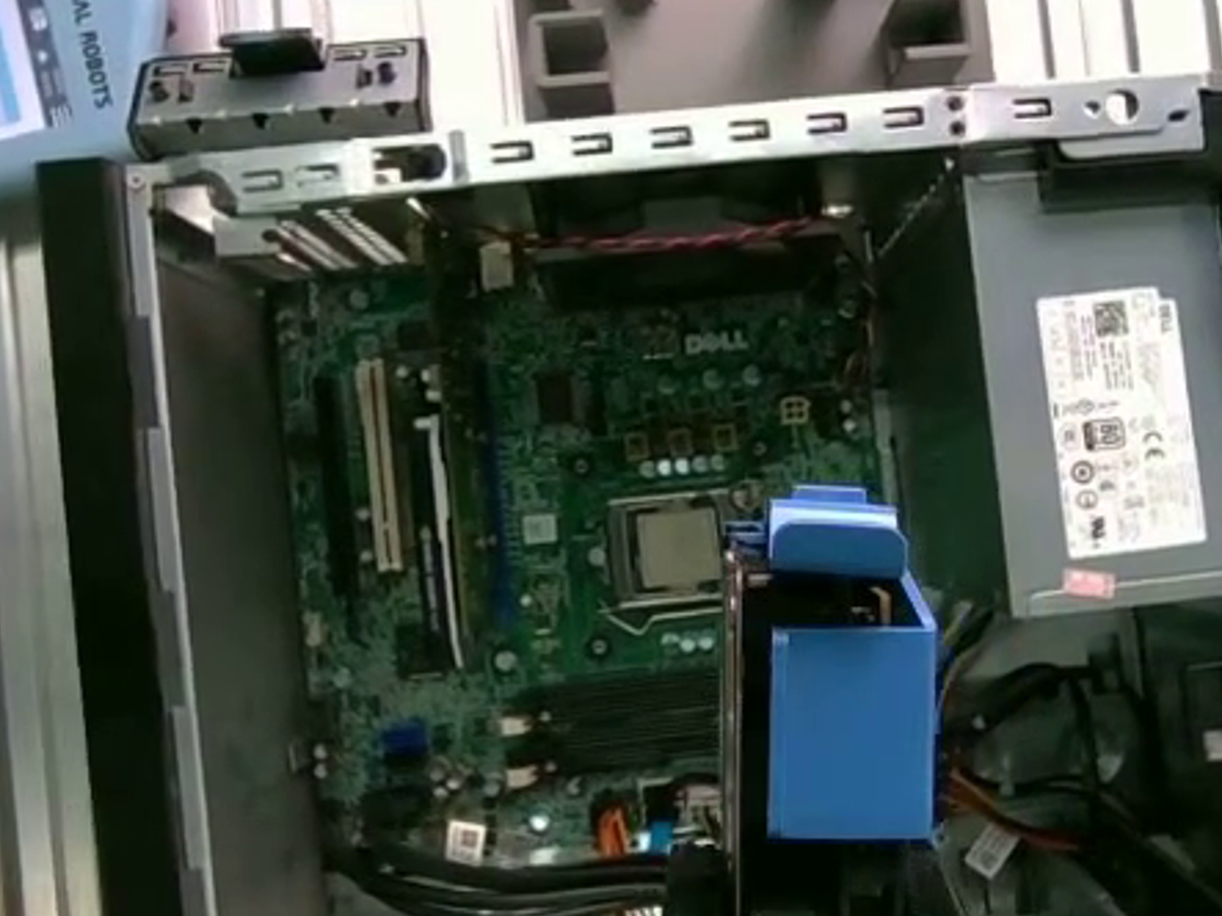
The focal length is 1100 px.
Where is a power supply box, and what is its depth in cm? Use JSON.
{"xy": [1077, 393], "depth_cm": 32.3}
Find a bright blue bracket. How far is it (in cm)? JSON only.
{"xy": [848, 682], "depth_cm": 12.8}
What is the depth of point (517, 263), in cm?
44.9
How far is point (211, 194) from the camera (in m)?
0.307
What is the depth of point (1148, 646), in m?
0.466
